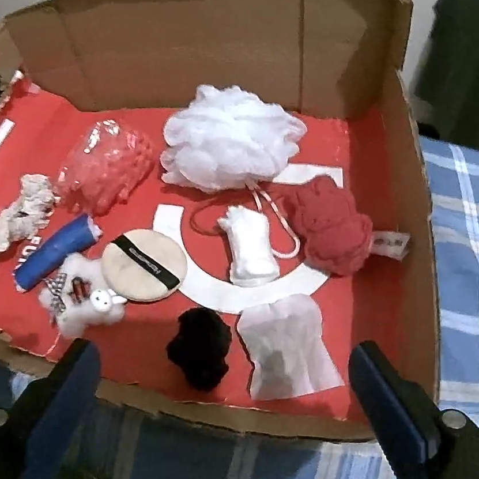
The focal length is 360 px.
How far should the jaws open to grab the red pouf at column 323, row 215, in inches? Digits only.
1.6
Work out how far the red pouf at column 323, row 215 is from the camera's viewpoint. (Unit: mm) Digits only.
215
